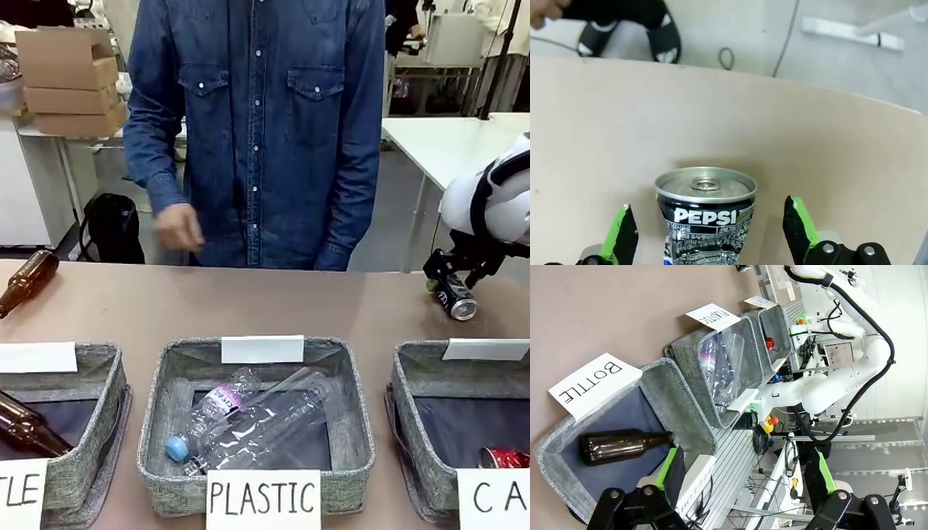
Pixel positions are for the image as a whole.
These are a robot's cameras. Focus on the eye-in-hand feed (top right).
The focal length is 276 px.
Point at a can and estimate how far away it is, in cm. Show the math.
Location: (705, 239)
Endpoints: (666, 236), (747, 229)
Size in the image = √((747 - 666)² + (236 - 229)²) = 81 px
True size ≈ 4.0 cm
Depth = focal length × true size / size in the image = 276 × 4.0 / 81 = 13.6 cm
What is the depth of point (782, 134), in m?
0.157
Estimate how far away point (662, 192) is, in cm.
12.9
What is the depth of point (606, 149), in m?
0.167
